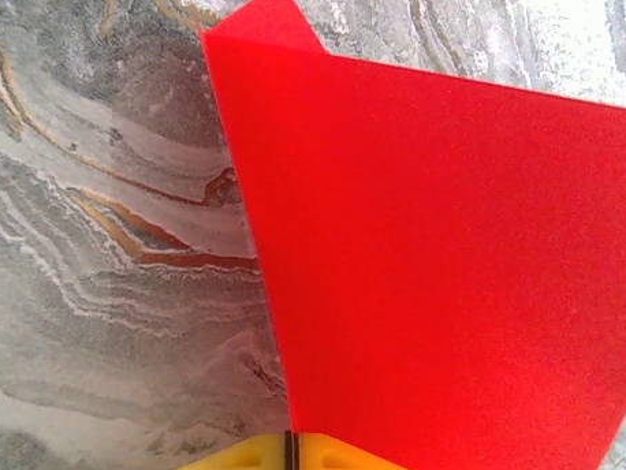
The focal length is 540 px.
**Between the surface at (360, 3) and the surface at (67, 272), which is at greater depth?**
the surface at (360, 3)

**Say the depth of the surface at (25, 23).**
Around 0.076 m.

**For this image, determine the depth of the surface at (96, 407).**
Its depth is about 0.082 m.

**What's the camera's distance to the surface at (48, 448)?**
It's 0.078 m away.

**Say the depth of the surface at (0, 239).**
0.073 m from the camera.

